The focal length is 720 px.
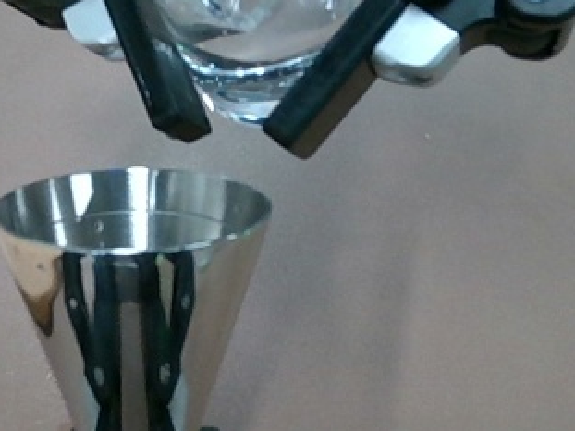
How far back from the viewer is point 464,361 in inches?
12.81

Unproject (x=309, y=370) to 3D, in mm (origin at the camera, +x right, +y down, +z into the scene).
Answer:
(8, 61, 289)

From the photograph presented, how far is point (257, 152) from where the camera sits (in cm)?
38.2

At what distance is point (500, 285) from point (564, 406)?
0.07m

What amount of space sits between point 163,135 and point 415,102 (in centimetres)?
19.2

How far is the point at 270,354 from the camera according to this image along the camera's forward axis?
28.8 cm

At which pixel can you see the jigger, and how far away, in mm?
(128,295), 101 mm

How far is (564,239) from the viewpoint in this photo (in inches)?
16.73

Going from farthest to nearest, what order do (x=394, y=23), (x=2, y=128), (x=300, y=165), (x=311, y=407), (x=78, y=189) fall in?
(x=300, y=165)
(x=2, y=128)
(x=311, y=407)
(x=394, y=23)
(x=78, y=189)

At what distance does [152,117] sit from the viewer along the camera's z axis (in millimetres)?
174

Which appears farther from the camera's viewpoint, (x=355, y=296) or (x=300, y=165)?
(x=300, y=165)

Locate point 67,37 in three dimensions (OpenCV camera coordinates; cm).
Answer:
(-12.6, -10.2, 39.6)

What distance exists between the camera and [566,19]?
6.19 inches

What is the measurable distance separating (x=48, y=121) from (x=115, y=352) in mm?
258

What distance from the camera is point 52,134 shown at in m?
0.33

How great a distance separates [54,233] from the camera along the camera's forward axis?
4.98 inches

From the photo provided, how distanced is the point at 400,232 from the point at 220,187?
25.0cm

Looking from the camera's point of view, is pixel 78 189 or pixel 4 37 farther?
pixel 4 37
